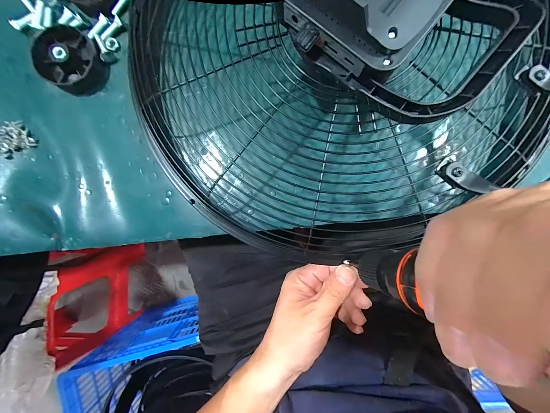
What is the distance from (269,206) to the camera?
291 mm

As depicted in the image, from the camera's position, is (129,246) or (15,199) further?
(129,246)

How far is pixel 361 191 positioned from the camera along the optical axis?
28.0cm

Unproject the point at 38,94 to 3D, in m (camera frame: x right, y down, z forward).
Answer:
(-0.303, -0.144, 0.307)

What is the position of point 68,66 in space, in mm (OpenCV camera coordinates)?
(-239, -162, 277)

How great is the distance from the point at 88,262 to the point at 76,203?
1.868 feet

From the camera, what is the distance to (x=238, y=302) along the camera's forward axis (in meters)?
0.383

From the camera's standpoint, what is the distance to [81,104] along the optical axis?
29.1cm

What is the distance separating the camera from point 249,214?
287 mm

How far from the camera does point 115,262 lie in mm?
854

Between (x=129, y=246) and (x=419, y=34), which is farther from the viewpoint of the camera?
(x=129, y=246)

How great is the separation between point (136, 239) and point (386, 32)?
1.041 ft

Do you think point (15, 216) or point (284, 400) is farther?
point (15, 216)

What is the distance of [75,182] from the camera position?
29.7cm

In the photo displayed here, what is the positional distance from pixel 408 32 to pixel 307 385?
34.8 cm

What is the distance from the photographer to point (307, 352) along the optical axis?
0.237 metres

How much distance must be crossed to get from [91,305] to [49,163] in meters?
1.040

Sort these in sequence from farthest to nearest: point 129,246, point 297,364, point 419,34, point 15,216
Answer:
point 129,246 > point 15,216 > point 297,364 > point 419,34

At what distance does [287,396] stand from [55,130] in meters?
0.429

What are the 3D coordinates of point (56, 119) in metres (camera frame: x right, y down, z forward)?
(-0.270, -0.108, 0.295)

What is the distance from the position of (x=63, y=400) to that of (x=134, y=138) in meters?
0.756

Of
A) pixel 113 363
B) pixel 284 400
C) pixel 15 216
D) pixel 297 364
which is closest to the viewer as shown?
pixel 297 364

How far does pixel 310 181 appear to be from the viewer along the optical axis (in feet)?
0.938
